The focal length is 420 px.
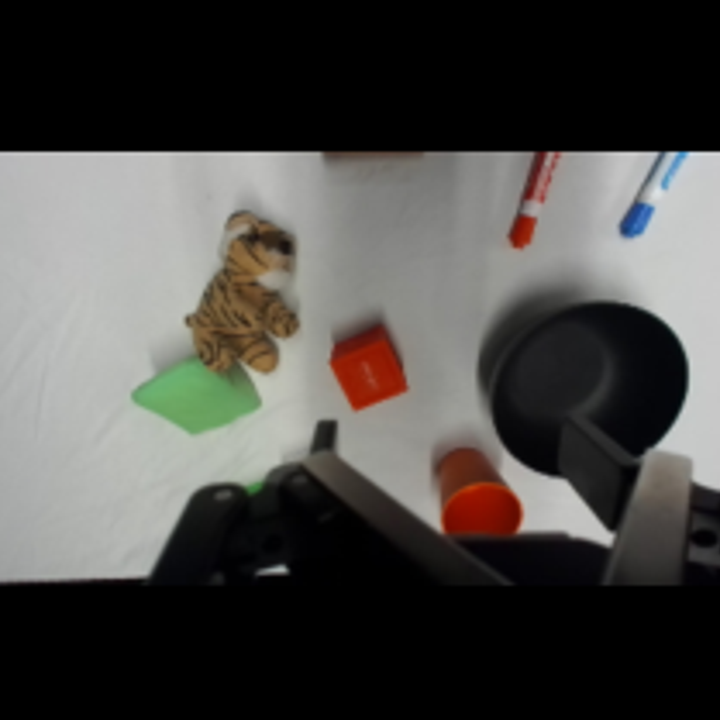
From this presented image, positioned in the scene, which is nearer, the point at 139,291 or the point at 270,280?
the point at 270,280

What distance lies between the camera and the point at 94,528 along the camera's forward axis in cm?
51.2

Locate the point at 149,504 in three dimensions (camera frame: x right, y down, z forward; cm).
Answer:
(-25.2, 17.5, 49.9)

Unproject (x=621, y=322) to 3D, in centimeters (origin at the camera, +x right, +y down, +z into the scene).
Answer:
(24.1, -3.5, 38.0)

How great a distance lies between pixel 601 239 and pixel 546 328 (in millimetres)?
95

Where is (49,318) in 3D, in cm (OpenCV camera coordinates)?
(-31.5, -4.2, 43.0)

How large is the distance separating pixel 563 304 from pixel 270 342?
0.29 meters

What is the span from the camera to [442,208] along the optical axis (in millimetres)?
389

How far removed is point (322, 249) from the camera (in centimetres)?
40.3

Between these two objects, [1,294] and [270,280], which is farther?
[1,294]

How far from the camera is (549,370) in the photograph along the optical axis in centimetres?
42.8

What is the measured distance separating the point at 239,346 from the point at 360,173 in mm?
196

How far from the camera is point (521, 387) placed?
1.421 feet

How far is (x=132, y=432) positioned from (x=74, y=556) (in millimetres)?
207

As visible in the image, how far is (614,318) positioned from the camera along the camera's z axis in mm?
379

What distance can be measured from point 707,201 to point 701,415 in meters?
0.22

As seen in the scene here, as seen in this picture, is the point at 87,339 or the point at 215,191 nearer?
the point at 215,191

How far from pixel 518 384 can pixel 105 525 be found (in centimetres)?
51.6

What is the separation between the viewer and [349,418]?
457 mm

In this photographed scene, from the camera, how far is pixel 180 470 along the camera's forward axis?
0.48 m

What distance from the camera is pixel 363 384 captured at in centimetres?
39.1
